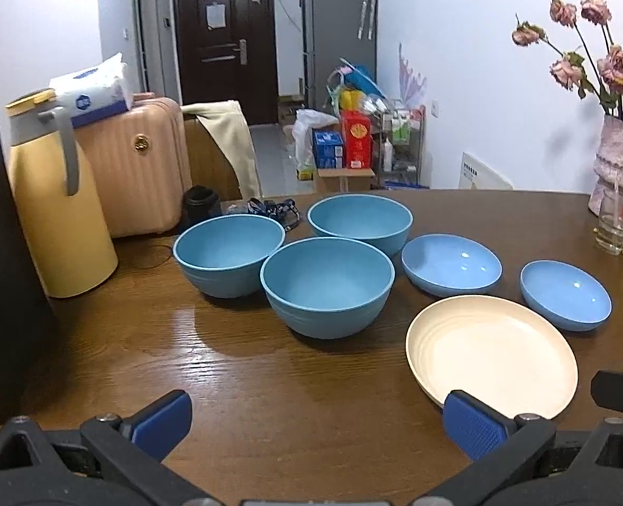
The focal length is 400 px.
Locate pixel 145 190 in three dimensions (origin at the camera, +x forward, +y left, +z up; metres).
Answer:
(0.631, 0.284, 0.112)

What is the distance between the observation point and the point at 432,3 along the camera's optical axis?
1.764m

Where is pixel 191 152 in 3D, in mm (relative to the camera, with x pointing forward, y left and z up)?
(880, 281, 240)

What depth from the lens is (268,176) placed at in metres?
3.164

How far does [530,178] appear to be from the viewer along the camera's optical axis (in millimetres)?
1181

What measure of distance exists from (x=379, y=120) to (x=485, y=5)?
3.084ft

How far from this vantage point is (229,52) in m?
4.514

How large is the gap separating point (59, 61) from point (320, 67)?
6.709ft

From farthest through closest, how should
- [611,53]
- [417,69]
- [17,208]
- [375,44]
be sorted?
[375,44] → [417,69] → [611,53] → [17,208]

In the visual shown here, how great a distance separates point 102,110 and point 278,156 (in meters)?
3.148

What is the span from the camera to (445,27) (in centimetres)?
167.4

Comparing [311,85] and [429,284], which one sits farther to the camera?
[311,85]

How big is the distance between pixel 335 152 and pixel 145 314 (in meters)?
1.775

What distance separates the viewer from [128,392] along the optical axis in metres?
0.375

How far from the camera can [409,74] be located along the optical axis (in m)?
2.278

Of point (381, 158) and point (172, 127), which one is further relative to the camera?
point (381, 158)

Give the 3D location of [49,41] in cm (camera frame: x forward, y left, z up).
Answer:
(206.5, 185.3, 157.5)

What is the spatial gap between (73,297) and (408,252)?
509 mm

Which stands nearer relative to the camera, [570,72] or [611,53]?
[611,53]

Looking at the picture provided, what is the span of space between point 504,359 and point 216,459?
314 mm

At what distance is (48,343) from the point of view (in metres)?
0.442

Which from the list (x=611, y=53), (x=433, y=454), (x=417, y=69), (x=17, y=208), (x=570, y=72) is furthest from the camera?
(x=417, y=69)

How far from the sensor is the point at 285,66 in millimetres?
4708
